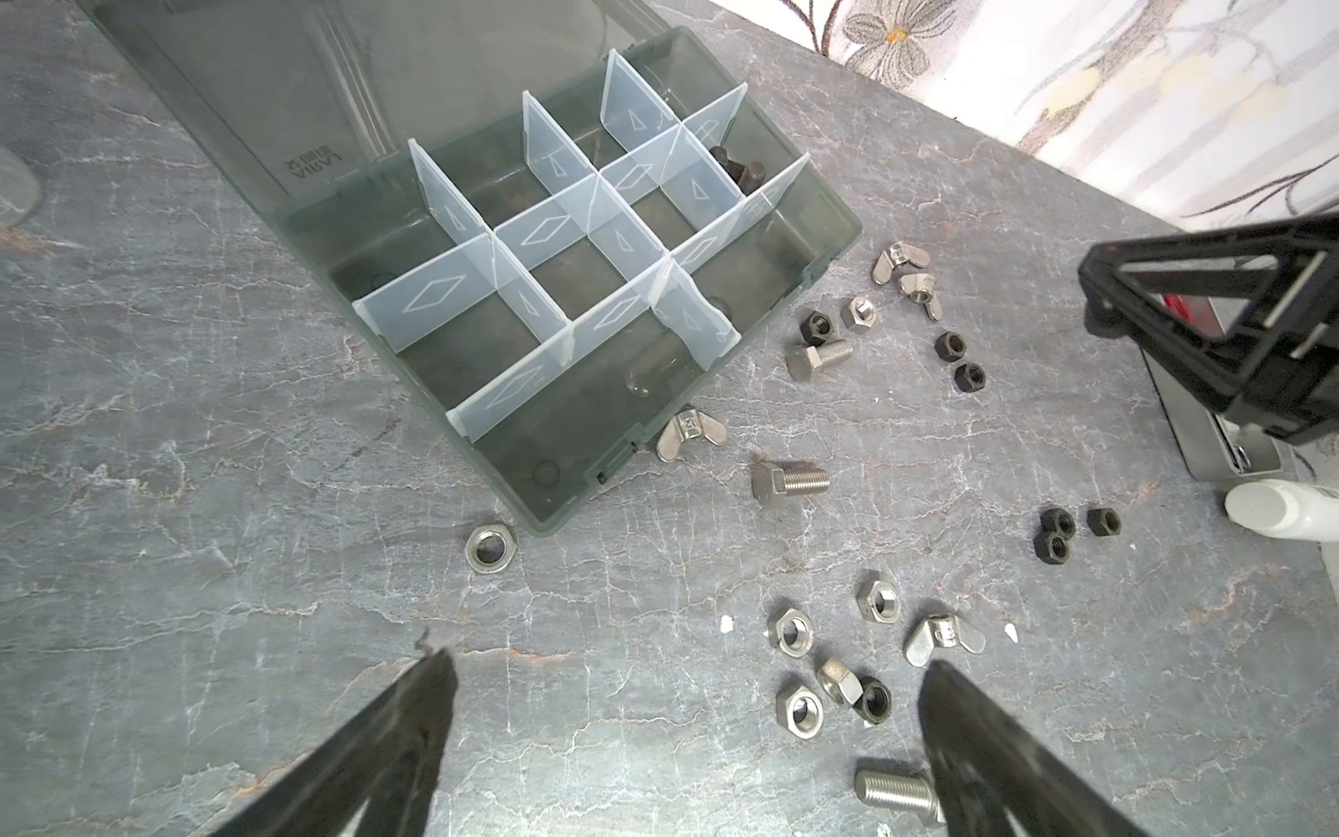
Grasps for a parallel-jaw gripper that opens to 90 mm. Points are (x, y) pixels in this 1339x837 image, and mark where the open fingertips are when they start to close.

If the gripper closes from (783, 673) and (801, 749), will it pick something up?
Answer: Yes

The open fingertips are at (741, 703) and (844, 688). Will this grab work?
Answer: No

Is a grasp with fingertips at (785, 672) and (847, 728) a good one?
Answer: No

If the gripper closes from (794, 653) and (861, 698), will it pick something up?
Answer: Yes

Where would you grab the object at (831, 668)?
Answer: [[805, 700], [852, 659]]

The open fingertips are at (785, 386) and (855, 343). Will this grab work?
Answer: Yes

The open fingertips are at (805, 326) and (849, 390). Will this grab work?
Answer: No

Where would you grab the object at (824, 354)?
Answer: [[778, 380], [859, 347]]

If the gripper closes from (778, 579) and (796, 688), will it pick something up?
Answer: No

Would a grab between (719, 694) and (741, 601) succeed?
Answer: No

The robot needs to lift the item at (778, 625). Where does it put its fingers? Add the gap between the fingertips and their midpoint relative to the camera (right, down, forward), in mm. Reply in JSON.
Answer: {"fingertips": [[743, 633], [829, 631]], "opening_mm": 58, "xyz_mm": [62, 125, 285]}

